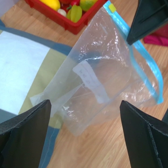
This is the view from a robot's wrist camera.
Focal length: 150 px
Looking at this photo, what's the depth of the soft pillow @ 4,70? 36.4 centimetres
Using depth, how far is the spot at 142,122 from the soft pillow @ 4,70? 35.8 centimetres
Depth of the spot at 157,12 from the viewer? 25.3 centimetres
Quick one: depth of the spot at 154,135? 7.5 centimetres
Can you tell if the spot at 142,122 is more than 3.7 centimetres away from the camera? yes
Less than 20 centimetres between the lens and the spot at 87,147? no
